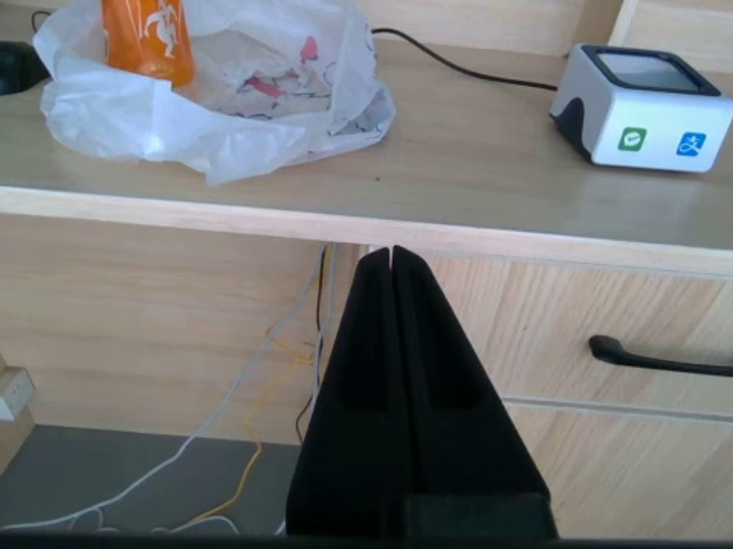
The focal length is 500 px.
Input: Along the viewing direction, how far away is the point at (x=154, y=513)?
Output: 1014 mm.
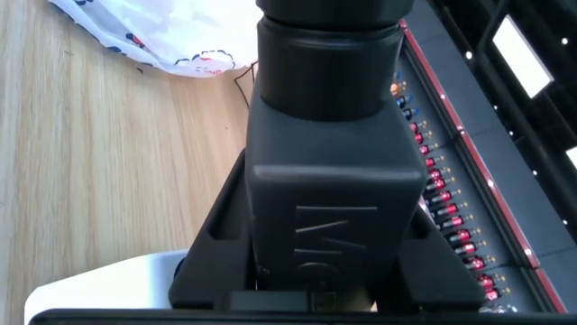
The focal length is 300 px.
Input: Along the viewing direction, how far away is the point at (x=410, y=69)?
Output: 1999 mm.
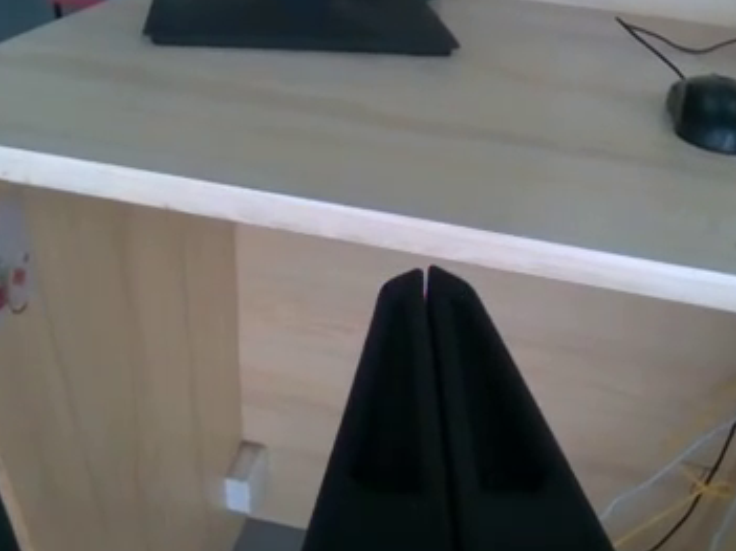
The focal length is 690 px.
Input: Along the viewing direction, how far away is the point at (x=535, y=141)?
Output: 382 mm.
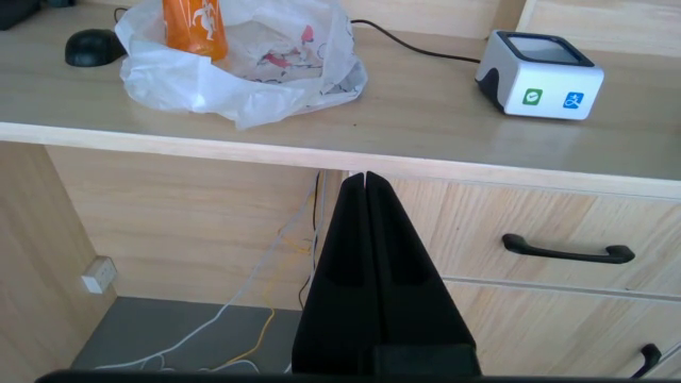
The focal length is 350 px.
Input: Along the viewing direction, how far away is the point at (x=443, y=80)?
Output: 426 mm.
